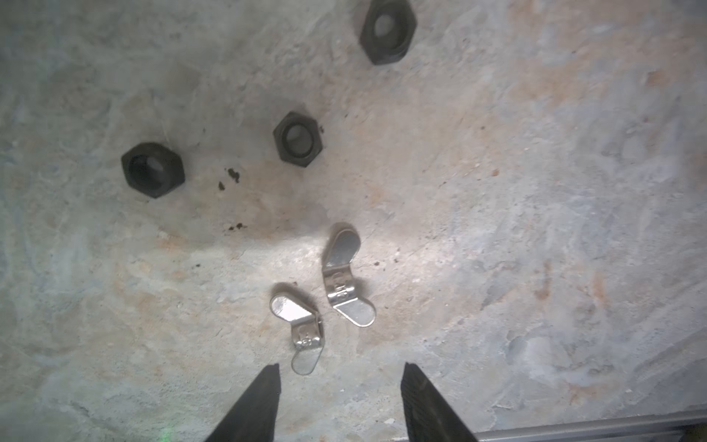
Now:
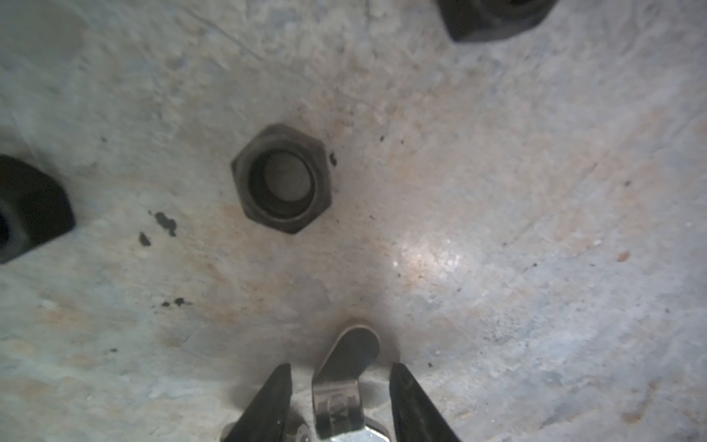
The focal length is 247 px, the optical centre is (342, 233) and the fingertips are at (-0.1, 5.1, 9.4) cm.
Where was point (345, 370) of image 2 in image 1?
[341, 258]
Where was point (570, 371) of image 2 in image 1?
[488, 259]
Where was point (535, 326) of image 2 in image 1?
[456, 225]
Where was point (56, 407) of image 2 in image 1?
[157, 315]
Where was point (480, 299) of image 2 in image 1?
[417, 209]
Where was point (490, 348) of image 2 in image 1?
[431, 244]
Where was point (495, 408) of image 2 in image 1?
[445, 294]
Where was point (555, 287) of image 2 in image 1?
[461, 197]
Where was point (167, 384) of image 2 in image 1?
[229, 290]
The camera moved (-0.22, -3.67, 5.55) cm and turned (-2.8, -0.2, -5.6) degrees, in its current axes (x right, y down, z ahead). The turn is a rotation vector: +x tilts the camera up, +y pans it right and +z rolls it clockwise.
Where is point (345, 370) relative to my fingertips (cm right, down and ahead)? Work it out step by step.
Match in image 1: (341, 258)
Lens distortion: small
Without the rotation = (341, 258) rotated by (2.8, 0.2, 5.6) degrees = (340, 246)
Disparity in y = 246 - 370 = -124 px
Pixels from centre = 246 - 233 = 13 px
Depth = (focal length * move down - pixels from centre * move ahead) / disparity = (247 * (-3.67) - 13 * 5.55) / (-124) = (-906.49 - 72.15) / (-124) = -978.64 / (-124) = 7.9 cm
Right of the camera: about 0.1 cm
Down from the camera: about 4.1 cm
Offset = (right, down, depth) - fingertips = (0.1, 4.1, 7.9) - (-0.1, 5.1, 9.4) = (0.2, -1.0, -1.5) cm
Between the fingers? maybe
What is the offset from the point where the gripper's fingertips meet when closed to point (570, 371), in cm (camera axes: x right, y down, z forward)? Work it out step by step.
Match in image 1: (488, 259)
Lens distortion: small
Without the rotation = (488, 259) rotated by (2.8, 0.2, 5.6) degrees = (486, 261)
Disparity in y = 261 - 371 = -110 px
Pixels from centre = 261 - 233 = 28 px
Depth = (focal length * move down - pixels from centre * move ahead) / disparity = (247 * (-3.67) - 28 * 5.55) / (-110) = (-906.49 - 155.4) / (-110) = -1061.89 / (-110) = 9.7 cm
Right of the camera: about 9.1 cm
Down from the camera: about 5.0 cm
Offset = (right, down, depth) - fingertips = (9.1, 5.0, 9.7) - (-0.1, 5.1, 9.4) = (9.2, -0.1, 0.3) cm
Between the fingers? no
